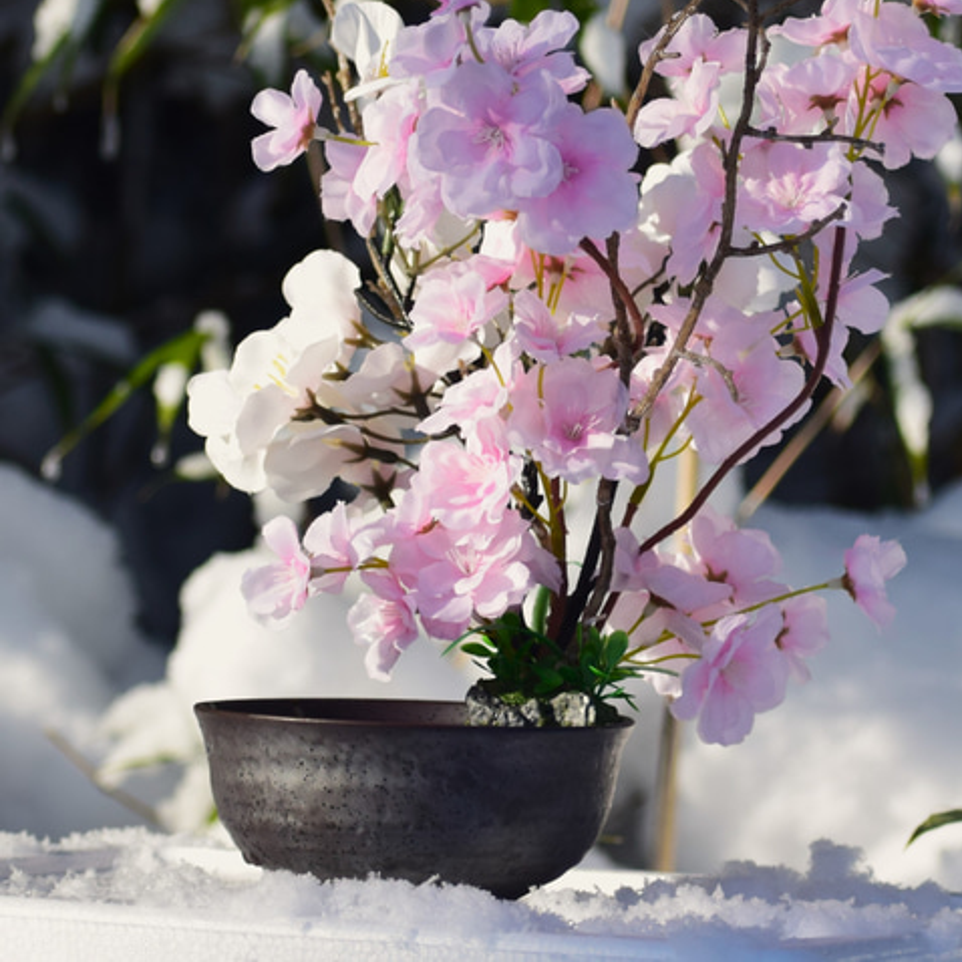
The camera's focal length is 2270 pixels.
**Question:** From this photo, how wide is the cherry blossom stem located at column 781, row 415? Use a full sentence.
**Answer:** The width of the cherry blossom stem located at column 781, row 415 is 0.4 cm.

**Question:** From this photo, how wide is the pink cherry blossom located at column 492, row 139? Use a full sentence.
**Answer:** The width of the pink cherry blossom located at column 492, row 139 is 4.6 cm.

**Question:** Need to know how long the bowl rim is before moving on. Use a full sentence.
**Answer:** The estimate for the length of the bowl rim is 15.9 cm.

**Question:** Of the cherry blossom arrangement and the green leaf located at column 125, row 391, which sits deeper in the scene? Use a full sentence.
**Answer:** Between the cherry blossom arrangement and the green leaf located at column 125, row 391, the greater distance from the camera belongs to the green leaf.

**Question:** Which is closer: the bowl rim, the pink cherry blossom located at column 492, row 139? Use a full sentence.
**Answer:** Of the two, the bowl rim and the pink cherry blossom located at column 492, row 139, the one nearest the camera is the pink cherry blossom.

